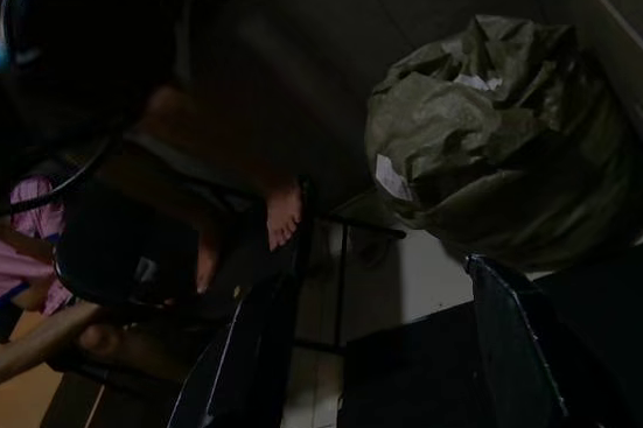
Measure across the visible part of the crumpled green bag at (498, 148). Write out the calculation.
Real span: about 56.8 cm
Opposite edges: (438, 41), (566, 267)
Apparent span = sqrt((566 - 438)^2 + (267 - 41)^2) = 260 px
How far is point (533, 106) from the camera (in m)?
0.83
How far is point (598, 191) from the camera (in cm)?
86.3
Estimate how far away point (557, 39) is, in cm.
83.1
